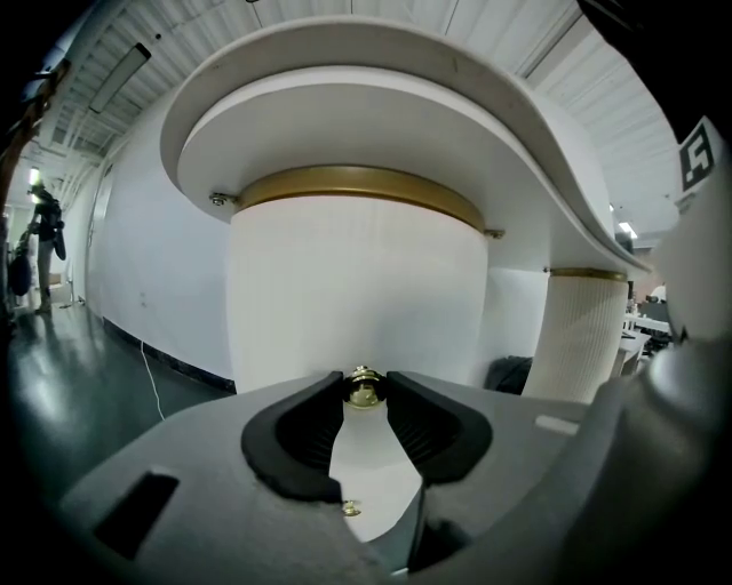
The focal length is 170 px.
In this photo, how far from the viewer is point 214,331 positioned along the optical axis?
2.216ft

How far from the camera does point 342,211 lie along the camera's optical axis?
0.118m

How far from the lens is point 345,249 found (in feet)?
0.391

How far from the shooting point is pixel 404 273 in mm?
128

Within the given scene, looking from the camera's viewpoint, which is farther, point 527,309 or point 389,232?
point 527,309

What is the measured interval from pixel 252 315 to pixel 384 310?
106 mm

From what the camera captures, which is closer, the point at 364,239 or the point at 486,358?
the point at 364,239

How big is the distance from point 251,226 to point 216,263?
2.582 feet

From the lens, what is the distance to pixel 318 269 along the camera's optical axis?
0.381 feet

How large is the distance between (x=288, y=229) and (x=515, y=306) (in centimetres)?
89.5

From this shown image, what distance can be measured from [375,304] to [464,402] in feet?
0.266

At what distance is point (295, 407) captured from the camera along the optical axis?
0.066 m

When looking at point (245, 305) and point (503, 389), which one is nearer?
point (245, 305)

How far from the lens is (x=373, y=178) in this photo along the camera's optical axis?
11.0cm

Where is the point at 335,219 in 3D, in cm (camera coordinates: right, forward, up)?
(-2.2, 11.8, 5.1)

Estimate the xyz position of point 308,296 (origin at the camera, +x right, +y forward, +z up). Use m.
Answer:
(-0.041, 0.117, -0.004)

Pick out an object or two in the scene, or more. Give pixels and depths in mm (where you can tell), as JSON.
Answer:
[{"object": "knob", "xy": [364, 389], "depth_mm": 102}, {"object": "pedestal", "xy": [583, 331]}, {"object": "drawer", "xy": [355, 297], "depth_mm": 119}, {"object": "tabletop", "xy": [378, 103]}]

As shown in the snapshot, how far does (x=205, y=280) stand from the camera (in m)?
0.644
